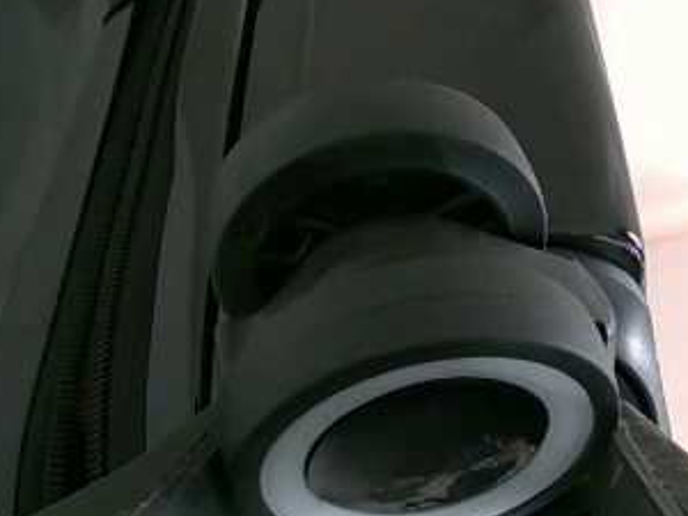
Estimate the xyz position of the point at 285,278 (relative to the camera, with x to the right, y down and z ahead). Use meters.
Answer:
(-0.008, 0.003, 0.131)

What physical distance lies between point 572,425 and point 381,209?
0.041 m

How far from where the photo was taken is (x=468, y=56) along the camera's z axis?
212mm

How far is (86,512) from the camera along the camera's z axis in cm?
9.7

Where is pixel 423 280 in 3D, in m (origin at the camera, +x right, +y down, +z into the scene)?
(0.010, 0.003, 0.112)

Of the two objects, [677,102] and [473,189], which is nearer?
[473,189]

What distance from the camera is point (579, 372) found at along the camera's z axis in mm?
114

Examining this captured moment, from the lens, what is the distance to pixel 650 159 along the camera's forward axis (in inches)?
35.53

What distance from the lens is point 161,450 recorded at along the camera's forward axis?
0.387 ft

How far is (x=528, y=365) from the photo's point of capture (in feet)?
0.367

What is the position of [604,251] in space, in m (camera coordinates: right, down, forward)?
(0.053, -0.001, 0.179)

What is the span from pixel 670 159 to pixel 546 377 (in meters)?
0.856

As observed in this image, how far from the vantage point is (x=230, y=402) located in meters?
0.119

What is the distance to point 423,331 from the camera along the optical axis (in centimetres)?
10.8

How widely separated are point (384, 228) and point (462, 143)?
16mm

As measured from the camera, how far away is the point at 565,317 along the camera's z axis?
0.114 metres

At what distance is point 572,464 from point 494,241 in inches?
1.38

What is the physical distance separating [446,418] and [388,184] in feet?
0.109

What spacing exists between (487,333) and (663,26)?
2.255 feet
